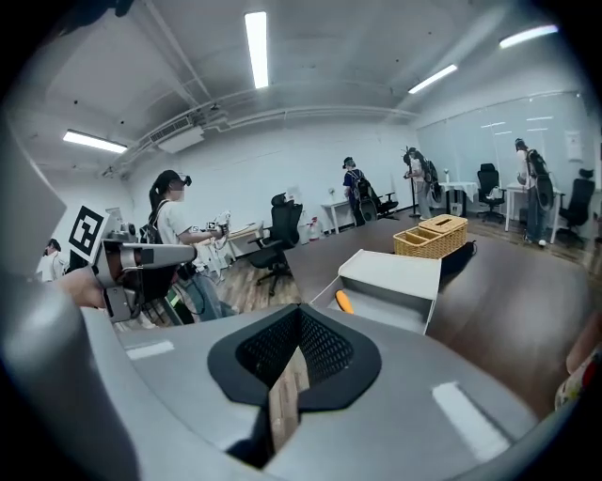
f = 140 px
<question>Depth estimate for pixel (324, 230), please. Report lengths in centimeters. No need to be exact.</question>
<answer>324 centimeters.</answer>
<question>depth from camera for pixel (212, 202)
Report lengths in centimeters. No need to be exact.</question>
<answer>279 centimeters.</answer>
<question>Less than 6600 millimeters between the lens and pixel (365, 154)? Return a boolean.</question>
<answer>True</answer>
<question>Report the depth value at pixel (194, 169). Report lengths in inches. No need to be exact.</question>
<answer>102 inches.</answer>
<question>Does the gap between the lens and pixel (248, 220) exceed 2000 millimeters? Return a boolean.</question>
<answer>True</answer>
